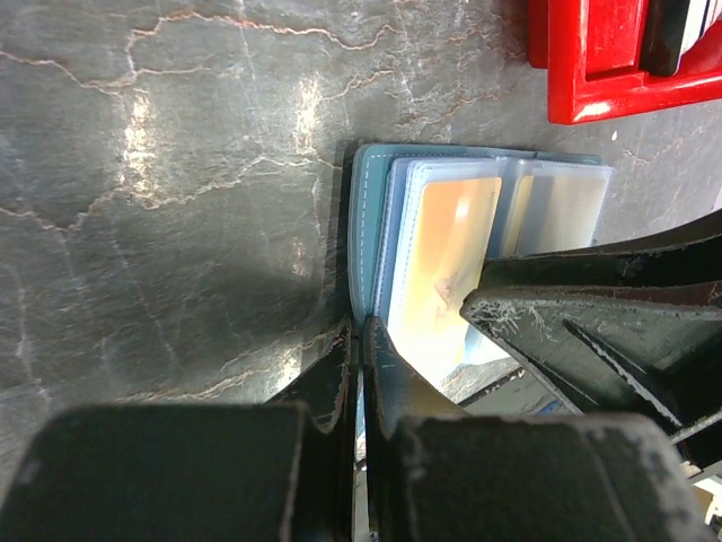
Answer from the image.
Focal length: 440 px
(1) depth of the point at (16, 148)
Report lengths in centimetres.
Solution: 7.8 cm
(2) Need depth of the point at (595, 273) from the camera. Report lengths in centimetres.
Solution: 17.4 cm
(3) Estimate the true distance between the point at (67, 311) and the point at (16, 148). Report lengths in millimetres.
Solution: 34 mm
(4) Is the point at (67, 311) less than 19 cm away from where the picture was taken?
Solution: Yes
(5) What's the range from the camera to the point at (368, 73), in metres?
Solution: 0.126 m
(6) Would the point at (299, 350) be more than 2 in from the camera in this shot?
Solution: Yes
